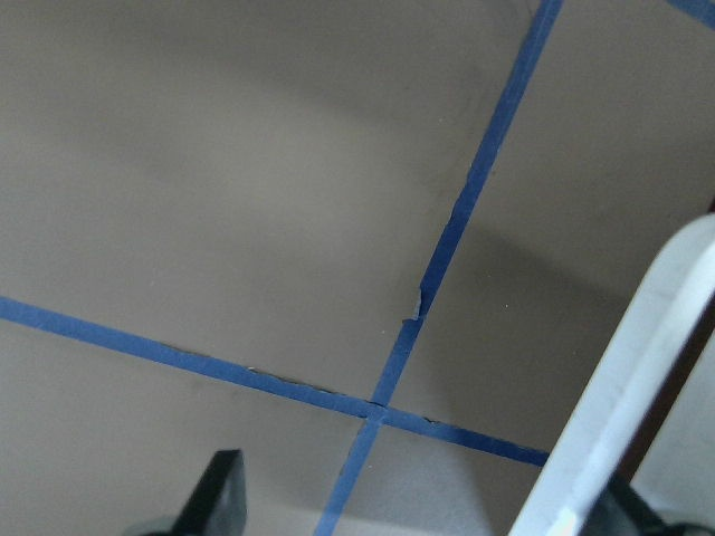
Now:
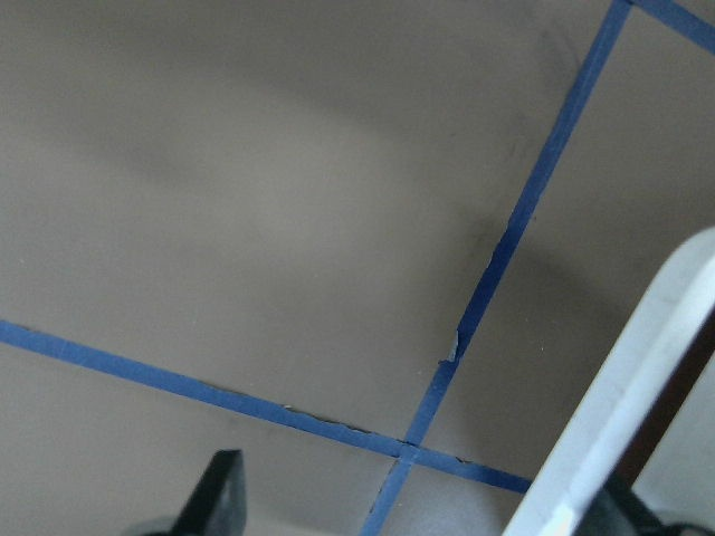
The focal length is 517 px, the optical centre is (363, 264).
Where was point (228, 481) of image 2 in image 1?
on the gripper
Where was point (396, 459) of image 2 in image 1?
[363, 420]
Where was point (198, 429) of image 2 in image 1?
[162, 392]
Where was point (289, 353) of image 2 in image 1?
[251, 314]
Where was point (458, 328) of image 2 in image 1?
[421, 287]
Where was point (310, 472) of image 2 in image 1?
[277, 435]
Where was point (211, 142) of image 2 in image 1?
[161, 99]
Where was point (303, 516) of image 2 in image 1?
[272, 479]
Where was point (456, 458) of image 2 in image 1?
[424, 418]
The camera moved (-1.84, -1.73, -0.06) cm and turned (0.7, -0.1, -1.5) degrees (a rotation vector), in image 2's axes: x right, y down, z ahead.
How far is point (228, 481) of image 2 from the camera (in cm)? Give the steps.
Match in image 1: it moves with the camera, so can't triangulate
Depth by eye ≈ 12.8 cm
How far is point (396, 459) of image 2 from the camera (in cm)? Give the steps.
Match in image 1: (363, 420)
Lens distortion: small
Without the rotation = (363, 420) rotated by (-0.7, 0.1, 1.5) degrees = (360, 427)
Parallax in x = 360 - 396 = -36 px
Pixels from centre = 360 - 363 = -3 px
Depth = (focal length · move right - pixels from centre · move ahead) / parallax = (517 · (-1.84) - (-3) · (-0.06)) / (-36) = (-951.28 - 0.18) / (-36) = -951.46 / (-36) = 26.4 cm
